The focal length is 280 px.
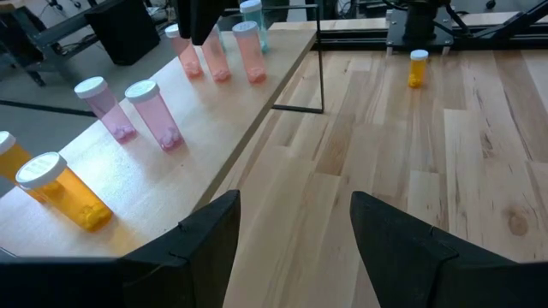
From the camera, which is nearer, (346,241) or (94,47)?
(346,241)

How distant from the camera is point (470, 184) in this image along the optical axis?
341mm

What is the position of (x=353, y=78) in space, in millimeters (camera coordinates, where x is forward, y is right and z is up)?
(554, 155, 156)

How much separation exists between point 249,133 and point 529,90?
472mm

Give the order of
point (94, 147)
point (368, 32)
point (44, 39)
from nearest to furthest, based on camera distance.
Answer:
point (94, 147), point (368, 32), point (44, 39)

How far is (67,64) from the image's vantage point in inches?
128.63

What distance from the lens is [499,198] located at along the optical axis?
321 mm

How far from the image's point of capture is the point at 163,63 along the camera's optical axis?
277.8cm

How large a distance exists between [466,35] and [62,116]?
2.979m

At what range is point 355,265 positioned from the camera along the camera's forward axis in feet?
0.981

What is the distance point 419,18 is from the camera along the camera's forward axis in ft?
1.812

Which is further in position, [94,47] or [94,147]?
[94,47]

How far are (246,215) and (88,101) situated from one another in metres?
0.220

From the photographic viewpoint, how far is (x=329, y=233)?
330 mm

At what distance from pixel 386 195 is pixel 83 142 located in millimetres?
360

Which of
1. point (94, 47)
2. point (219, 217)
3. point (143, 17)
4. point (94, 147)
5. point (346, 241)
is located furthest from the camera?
point (94, 47)

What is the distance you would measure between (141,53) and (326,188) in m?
3.282

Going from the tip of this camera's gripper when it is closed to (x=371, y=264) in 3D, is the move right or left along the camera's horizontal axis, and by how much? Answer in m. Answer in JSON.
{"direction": "right", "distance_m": 0.021}

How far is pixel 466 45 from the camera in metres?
0.544

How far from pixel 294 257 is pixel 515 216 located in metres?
0.249

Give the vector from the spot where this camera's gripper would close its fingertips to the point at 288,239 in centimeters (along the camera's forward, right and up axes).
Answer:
(22.6, 0.6, -8.1)

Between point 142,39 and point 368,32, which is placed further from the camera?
point 142,39

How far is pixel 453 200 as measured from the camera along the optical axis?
32.9 centimetres

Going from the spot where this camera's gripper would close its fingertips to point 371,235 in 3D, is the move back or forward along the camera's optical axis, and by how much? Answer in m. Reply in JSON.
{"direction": "back", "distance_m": 0.020}

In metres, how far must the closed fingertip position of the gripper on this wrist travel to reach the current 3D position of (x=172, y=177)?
0.156

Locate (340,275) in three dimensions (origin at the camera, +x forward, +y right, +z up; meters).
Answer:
(0.295, 0.069, -0.127)

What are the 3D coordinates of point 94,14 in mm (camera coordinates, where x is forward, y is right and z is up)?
(2606, -1721, 1352)
